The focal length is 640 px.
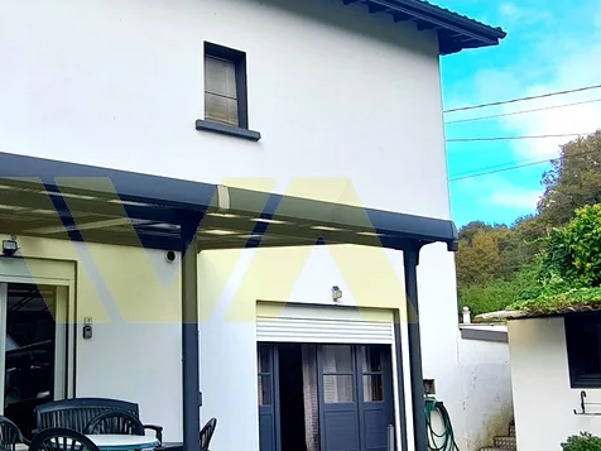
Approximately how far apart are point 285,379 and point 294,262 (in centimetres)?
190

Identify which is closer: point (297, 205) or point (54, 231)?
point (297, 205)

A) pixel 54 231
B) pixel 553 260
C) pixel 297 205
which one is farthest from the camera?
pixel 553 260

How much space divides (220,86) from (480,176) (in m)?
22.0

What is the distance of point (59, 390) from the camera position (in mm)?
6382

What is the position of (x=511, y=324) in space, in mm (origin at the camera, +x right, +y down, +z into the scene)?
(2759, 1368, 9462)

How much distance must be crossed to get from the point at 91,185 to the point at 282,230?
7.03 ft

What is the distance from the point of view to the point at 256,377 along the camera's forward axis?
27.0 ft

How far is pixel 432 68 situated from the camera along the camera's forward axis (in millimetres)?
10948

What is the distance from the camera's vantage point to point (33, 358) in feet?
20.7

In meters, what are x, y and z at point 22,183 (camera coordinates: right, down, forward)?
(-1.61, -0.24, 3.51)

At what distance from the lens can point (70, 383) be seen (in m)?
6.42

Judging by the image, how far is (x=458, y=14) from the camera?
1058cm

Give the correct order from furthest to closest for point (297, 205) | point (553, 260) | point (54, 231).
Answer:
point (553, 260), point (54, 231), point (297, 205)

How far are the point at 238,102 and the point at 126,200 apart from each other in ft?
15.9

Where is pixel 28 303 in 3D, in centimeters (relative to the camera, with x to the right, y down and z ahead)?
(-285, 82, 632)

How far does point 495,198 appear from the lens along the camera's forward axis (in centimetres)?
3342

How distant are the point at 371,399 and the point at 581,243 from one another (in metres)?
3.68

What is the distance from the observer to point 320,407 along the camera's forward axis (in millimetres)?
9345

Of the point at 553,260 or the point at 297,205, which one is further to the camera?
the point at 553,260

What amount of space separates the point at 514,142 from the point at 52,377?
22.9m

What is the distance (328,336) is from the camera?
938 centimetres
